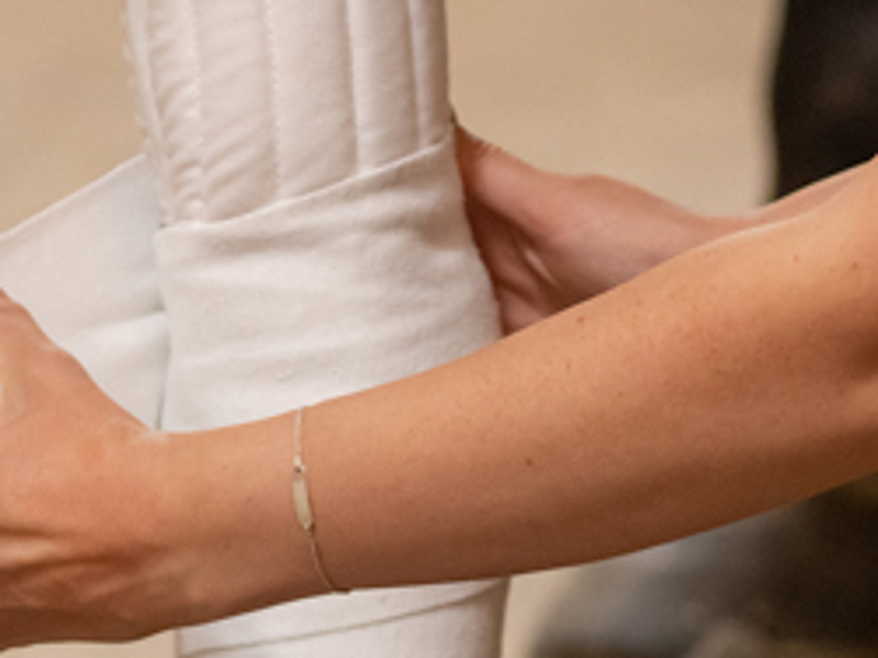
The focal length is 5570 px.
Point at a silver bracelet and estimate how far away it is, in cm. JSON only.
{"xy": [306, 505], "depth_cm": 163.0}
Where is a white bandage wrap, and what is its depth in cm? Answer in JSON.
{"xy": [302, 236], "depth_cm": 172.3}
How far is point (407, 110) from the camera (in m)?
1.745
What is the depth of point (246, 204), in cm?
173.0
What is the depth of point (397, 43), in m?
1.743
